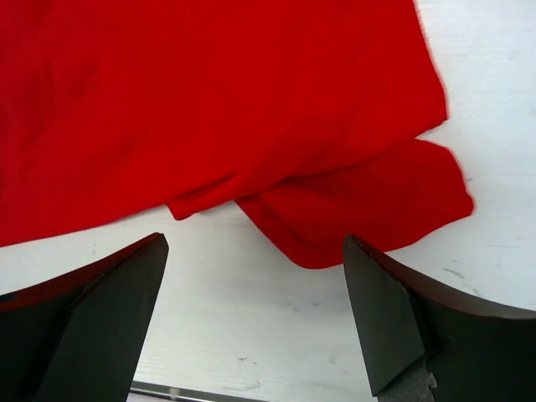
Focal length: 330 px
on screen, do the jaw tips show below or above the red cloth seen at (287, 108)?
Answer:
Below.
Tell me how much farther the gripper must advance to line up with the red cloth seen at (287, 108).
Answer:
3.9 inches.
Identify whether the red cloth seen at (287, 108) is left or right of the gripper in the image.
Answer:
Right.
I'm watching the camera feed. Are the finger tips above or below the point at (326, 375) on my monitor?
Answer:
Above.
